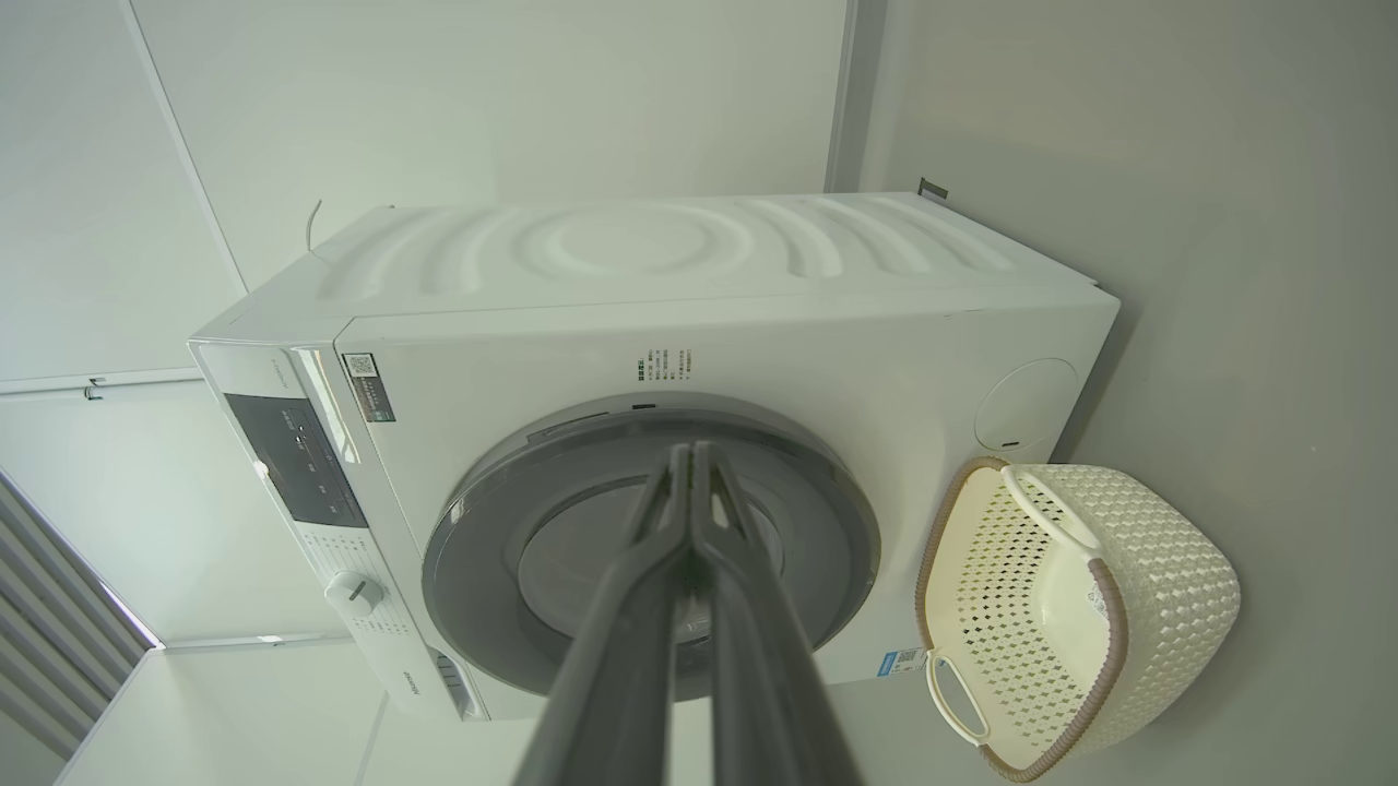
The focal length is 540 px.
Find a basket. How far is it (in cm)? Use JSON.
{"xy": [1075, 582], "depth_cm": 58.6}
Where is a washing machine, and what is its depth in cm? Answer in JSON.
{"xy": [463, 372], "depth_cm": 42.8}
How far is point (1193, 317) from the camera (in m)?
0.446
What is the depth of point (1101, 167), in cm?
53.1
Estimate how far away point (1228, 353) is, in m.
0.419
